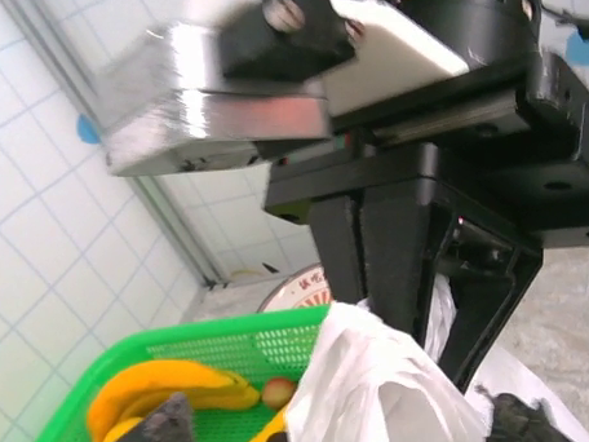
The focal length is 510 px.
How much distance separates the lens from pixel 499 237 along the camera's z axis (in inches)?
5.53

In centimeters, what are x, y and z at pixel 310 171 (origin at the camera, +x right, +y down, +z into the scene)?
(0.5, -1.5, 15.9)

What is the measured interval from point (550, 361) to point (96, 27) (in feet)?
2.290

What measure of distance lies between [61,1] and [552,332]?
2.407ft

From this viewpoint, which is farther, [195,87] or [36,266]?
[36,266]

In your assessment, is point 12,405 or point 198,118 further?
point 12,405

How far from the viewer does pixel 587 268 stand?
0.544m

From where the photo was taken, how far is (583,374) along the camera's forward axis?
44.4 centimetres

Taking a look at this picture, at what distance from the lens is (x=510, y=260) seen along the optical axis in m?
0.146

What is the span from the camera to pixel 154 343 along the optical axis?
630 mm

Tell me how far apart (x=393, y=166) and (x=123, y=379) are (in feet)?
1.710

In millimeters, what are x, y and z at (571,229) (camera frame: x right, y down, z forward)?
(79, 2, 138)

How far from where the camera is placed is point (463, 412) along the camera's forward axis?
0.377ft

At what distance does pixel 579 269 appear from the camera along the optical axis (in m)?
0.547

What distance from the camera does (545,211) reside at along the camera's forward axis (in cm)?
14.4

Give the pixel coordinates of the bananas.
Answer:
(172, 387)

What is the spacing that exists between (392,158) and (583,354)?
43.7 centimetres

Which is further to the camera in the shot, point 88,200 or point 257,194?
point 257,194
